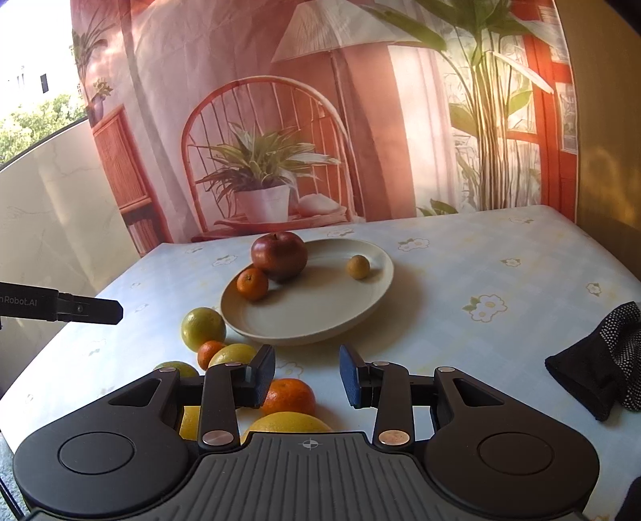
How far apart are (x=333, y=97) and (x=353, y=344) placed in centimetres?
46.8

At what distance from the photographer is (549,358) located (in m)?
0.171

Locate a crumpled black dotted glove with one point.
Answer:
(601,373)

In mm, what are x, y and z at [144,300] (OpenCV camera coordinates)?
(-274, 33, 452)

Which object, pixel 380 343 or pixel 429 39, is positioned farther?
pixel 429 39

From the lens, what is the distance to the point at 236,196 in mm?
676

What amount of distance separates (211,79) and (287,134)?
22.1cm

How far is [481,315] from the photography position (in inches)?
9.71

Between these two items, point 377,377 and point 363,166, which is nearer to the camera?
point 377,377

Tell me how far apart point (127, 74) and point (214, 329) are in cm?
73.8

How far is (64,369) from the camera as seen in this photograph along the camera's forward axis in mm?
333

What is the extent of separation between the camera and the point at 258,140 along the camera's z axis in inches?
22.85

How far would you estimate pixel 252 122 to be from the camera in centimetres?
56.0

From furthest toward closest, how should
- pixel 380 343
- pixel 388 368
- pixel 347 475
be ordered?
pixel 380 343
pixel 388 368
pixel 347 475

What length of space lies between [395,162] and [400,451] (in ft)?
1.905

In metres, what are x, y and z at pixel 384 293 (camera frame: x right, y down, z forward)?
(0.073, 0.012, 0.272)

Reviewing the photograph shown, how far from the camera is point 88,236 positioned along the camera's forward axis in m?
0.908

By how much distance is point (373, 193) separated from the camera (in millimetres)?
591
